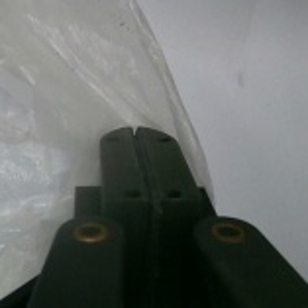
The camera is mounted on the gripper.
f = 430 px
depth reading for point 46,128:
4 inches
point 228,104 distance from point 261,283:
3 inches
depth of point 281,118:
5 inches
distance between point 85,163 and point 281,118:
3 inches
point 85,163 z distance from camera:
4 inches
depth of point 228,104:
5 inches
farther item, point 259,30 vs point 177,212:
point 259,30
